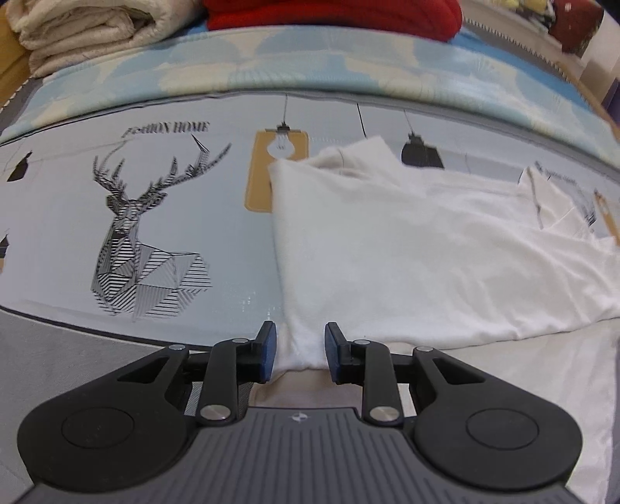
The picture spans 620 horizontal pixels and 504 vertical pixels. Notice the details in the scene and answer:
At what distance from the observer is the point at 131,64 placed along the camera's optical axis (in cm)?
41.6

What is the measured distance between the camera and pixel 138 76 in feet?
1.257

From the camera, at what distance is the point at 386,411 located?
61mm

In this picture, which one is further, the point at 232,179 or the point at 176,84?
the point at 176,84

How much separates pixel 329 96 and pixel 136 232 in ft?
1.011

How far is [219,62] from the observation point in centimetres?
39.8

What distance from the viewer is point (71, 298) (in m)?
0.221

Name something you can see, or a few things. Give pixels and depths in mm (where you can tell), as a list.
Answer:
- folded cream blanket (85, 30)
- printed bed sheet (154, 216): 264 mm
- small white garment (407, 248): 255 mm

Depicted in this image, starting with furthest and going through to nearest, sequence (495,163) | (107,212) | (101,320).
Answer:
(495,163) → (107,212) → (101,320)

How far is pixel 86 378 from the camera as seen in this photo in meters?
0.191

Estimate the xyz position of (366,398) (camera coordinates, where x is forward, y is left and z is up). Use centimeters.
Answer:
(6.8, -1.7, -3.6)

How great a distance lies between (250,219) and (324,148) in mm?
124

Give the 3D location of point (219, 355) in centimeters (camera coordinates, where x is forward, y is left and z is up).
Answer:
(9.0, 2.7, -3.2)

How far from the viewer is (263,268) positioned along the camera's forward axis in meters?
0.247

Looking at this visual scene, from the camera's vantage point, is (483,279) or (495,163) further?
(495,163)

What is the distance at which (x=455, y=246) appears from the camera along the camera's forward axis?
10.29 inches

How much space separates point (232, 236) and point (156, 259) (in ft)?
0.250

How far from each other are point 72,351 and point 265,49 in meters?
0.545
